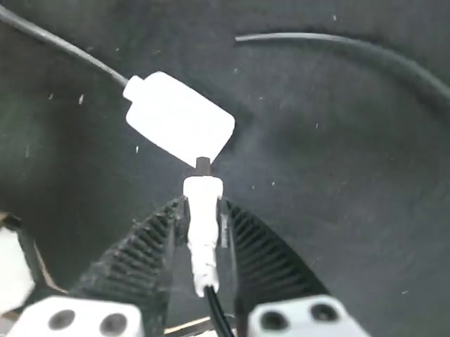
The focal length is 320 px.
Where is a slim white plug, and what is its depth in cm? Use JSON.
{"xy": [202, 239], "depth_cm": 12.3}
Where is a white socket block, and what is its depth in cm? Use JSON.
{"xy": [178, 119], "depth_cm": 15.7}
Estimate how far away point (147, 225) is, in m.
0.109
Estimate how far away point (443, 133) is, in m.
0.171
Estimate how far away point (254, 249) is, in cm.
10.1
